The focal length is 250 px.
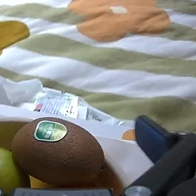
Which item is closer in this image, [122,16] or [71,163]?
[71,163]

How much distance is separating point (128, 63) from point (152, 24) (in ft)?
0.537

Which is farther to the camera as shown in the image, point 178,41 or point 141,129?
point 178,41

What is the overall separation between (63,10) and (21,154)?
59.5cm

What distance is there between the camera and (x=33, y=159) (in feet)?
0.523

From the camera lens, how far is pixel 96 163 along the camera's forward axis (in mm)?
166

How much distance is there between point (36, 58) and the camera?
555 millimetres

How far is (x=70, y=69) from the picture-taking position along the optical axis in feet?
1.777

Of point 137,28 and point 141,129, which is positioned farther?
point 137,28

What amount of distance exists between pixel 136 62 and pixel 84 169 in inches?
16.73

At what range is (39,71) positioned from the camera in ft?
1.738

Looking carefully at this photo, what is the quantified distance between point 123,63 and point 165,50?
0.369ft

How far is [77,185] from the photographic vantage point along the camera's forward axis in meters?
0.164

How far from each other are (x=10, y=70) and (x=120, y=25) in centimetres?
29.8

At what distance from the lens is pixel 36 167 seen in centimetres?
15.9

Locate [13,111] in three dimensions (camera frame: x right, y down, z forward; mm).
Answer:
(-95, 16, 280)

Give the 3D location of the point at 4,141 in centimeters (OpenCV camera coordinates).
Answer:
(-7.8, 3.9, 20.6)

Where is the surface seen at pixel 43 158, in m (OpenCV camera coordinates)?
(-0.034, 0.040, 0.158)

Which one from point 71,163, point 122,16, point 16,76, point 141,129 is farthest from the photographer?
point 122,16

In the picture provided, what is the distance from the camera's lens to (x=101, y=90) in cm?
51.1

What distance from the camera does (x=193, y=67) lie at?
1.758 feet

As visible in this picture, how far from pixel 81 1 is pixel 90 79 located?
30.2cm

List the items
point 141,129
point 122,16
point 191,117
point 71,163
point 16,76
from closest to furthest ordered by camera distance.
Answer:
point 141,129 → point 71,163 → point 191,117 → point 16,76 → point 122,16
